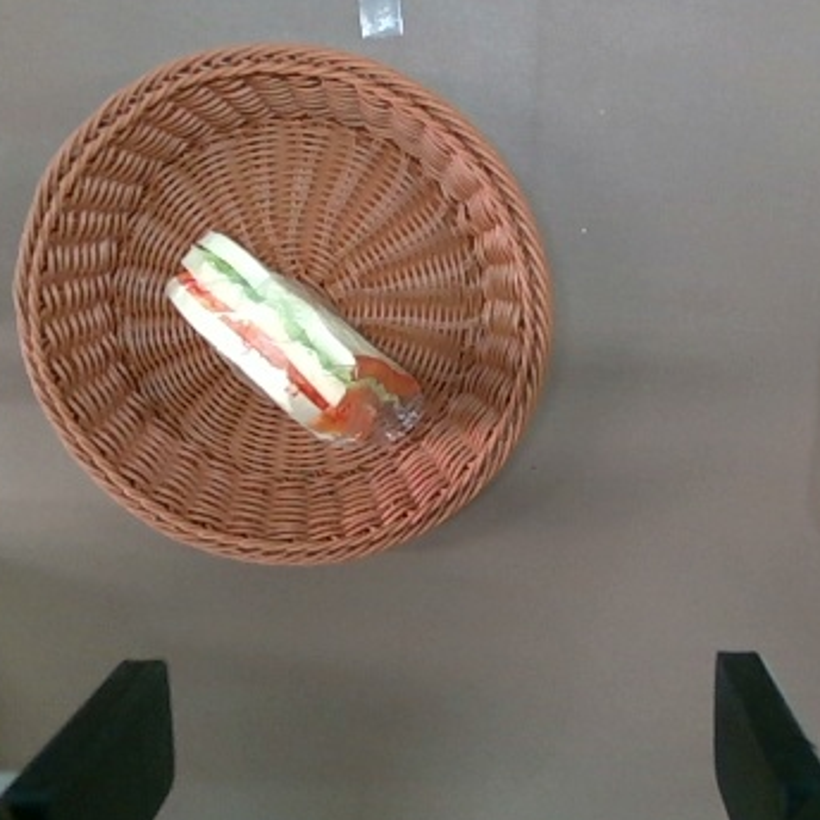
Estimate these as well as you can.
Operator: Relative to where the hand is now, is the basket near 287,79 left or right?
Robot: left
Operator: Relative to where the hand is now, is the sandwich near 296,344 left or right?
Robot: left
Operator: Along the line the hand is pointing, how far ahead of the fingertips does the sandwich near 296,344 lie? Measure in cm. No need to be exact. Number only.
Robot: 31
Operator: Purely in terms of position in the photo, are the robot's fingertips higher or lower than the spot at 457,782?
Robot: higher
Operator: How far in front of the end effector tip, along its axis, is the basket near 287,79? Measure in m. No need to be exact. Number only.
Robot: 0.36
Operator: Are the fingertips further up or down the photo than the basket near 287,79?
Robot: down
